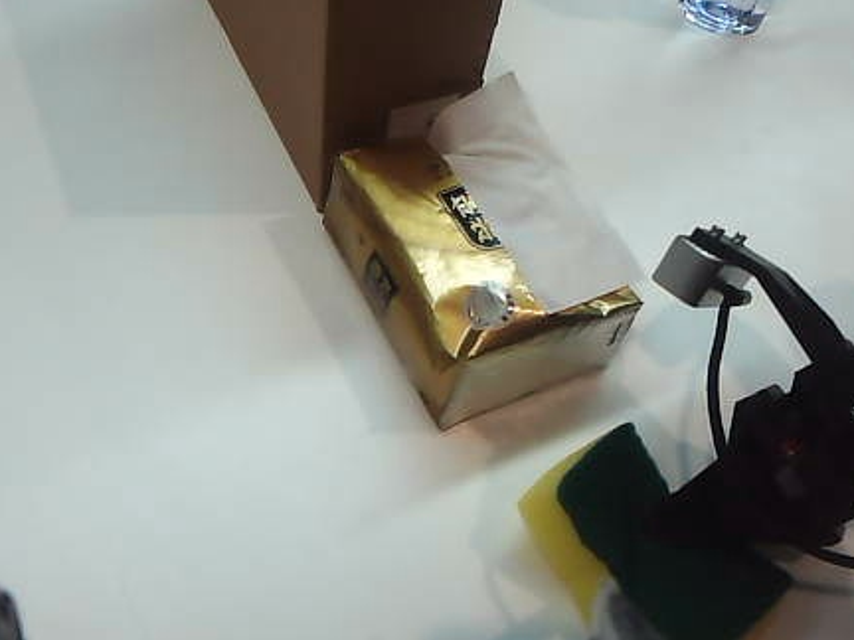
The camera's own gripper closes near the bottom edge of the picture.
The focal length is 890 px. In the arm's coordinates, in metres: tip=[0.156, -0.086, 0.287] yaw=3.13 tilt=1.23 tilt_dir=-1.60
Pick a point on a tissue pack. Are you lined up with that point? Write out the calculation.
Tissue pack: at (479, 344)
Where the gripper would land, going straight down: below the picture
Error right in the picture ≈ 0.060 m
Error up in the picture ≈ 0.196 m
Picture right, in the arm's axes = (cos(yaw), sin(yaw)) = (cos(3.13), sin(3.13)) = (-1.000, 0.012)
Picture up, in the arm's axes = (-sin(yaw), cos(yaw)) = (-0.012, -1.000)
Move = error right · picture right + error up · picture up = 0.060 · (-1.000, 0.012) + 0.196 · (-0.012, -1.000) = (-0.062, -0.195) m
Target = tip + move = (0.156, -0.086) + (-0.062, -0.195) = (0.094, -0.281) m
Distance to move = √((-0.062)² + (-0.195)²) = 0.205 m
Lined up (within 0.02 m)? 0.205 ≥ 0.02, so no
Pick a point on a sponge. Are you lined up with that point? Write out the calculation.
Sponge: at (702, 595)
Where the gripper would land, going straight down: below the picture
Error right in the picture ≈ 0.156 m
Error up in the picture ≈ 0.112 m
Picture right, in the arm's axes = (cos(yaw), sin(yaw)) = (cos(3.13), sin(3.13)) = (-1.000, 0.012)
Picture up, in the arm's axes = (-sin(yaw), cos(yaw)) = (-0.012, -1.000)
Move = error right · picture right + error up · picture up = 0.156 · (-1.000, 0.012) + 0.112 · (-0.012, -1.000) = (-0.157, -0.110) m
Target = tip + move = (0.156, -0.086) + (-0.157, -0.110) = (-0.001, -0.196) m
Distance to move = √((-0.157)² + (-0.110)²) = 0.192 m
Lined up (within 0.02 m)? 0.192 ≥ 0.02, so no
